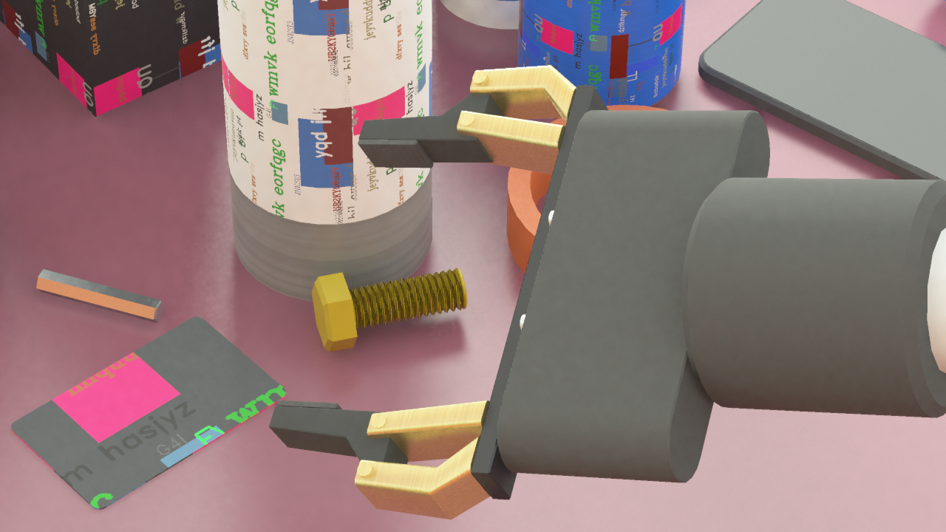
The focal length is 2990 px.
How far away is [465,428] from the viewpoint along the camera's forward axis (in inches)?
32.57

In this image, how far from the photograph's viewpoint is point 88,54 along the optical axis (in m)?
1.17

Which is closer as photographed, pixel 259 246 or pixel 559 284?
pixel 559 284

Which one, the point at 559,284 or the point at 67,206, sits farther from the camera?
the point at 67,206

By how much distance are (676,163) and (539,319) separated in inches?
2.33

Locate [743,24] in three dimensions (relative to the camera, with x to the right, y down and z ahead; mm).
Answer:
(111, -99, 1224)

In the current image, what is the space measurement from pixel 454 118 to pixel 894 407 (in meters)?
0.17

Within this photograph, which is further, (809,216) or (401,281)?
(401,281)

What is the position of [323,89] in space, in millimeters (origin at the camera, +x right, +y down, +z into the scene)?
(-52, -62, 1044)

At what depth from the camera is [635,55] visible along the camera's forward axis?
3.831 feet

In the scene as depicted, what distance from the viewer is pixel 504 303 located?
1.12 meters

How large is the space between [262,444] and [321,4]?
16.1 centimetres

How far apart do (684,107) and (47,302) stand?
0.880ft

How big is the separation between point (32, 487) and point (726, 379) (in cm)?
33.4

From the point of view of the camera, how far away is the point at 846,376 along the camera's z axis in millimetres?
786

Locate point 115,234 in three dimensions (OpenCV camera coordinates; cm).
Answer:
(-13.6, -1.2, 114.2)

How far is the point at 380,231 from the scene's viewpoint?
43.25 inches

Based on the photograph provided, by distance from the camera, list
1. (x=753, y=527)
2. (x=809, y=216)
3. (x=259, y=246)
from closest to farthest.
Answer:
(x=809, y=216) → (x=753, y=527) → (x=259, y=246)

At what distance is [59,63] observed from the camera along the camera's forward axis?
1.20m

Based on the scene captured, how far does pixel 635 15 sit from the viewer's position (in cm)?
115.4

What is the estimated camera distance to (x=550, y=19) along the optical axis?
116.3 centimetres

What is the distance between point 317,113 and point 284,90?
0.01m

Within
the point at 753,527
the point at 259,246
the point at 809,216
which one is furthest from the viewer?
the point at 259,246
